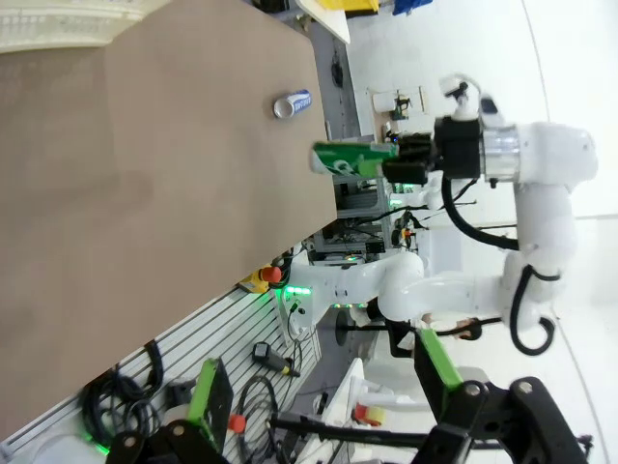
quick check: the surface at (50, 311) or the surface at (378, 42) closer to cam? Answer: The surface at (50, 311) sits closer.
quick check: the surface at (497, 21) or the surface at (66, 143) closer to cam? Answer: The surface at (66, 143) sits closer.
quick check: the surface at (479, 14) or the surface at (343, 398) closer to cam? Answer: The surface at (343, 398) sits closer.
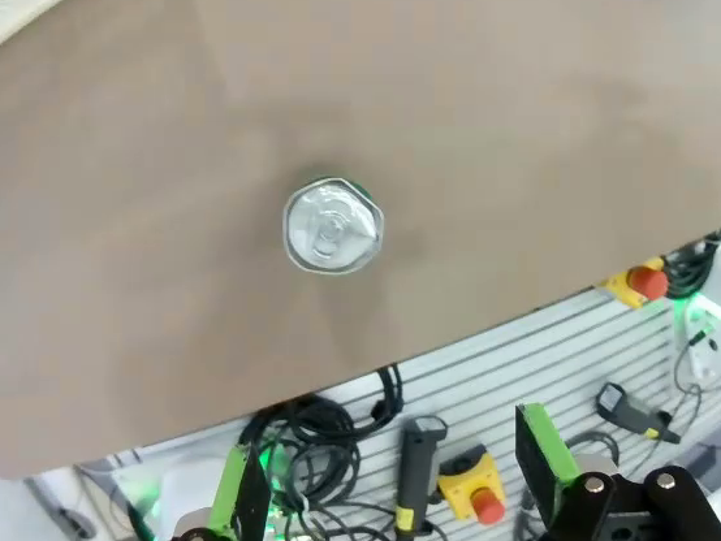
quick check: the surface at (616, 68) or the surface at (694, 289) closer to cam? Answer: The surface at (616, 68) sits closer.
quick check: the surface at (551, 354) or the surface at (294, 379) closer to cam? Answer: The surface at (294, 379) sits closer.
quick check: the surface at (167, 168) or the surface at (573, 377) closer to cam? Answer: The surface at (167, 168) sits closer.
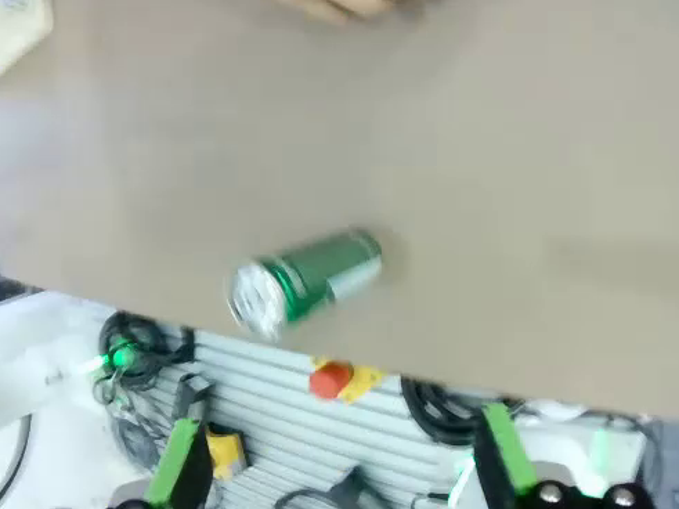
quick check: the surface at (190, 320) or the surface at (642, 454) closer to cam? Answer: The surface at (642, 454) sits closer.
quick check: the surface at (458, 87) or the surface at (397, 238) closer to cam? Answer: The surface at (458, 87) sits closer.
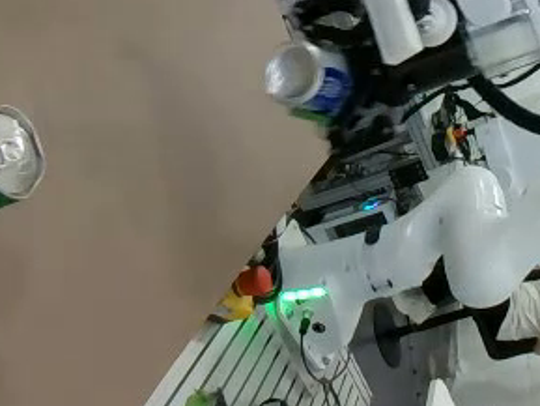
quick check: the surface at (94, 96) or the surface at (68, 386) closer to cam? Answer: The surface at (68, 386) sits closer.
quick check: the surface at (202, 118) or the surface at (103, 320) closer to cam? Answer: The surface at (103, 320) sits closer.
